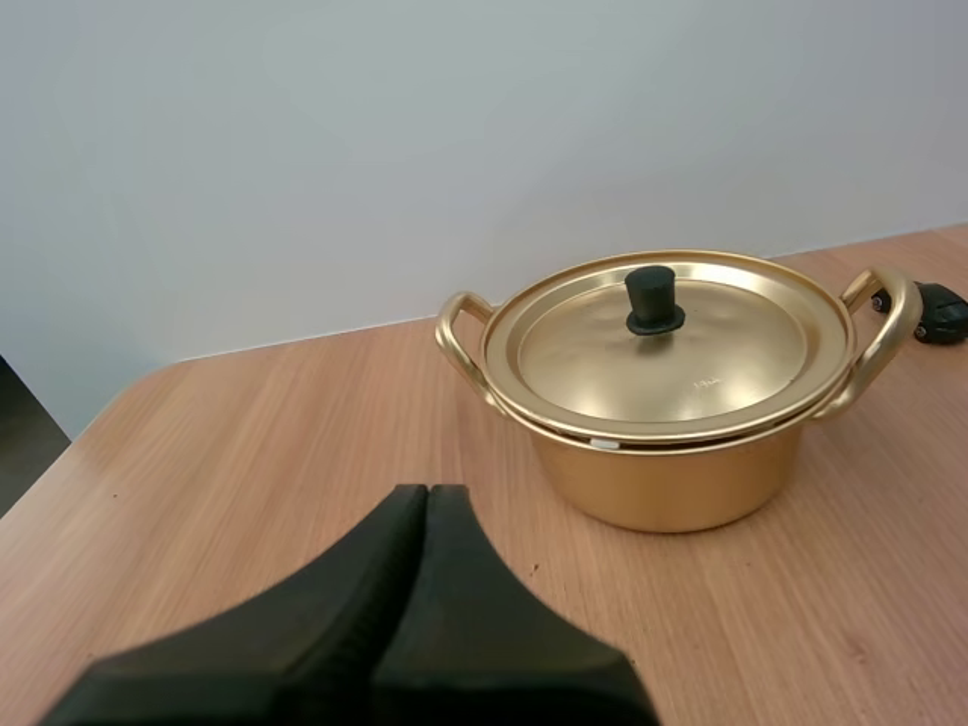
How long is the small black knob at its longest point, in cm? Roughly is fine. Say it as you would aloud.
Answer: three centimetres
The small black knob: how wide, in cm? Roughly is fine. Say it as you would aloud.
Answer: two centimetres
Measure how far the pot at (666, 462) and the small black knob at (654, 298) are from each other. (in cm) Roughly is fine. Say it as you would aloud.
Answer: eight centimetres
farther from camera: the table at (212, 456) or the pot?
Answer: the table
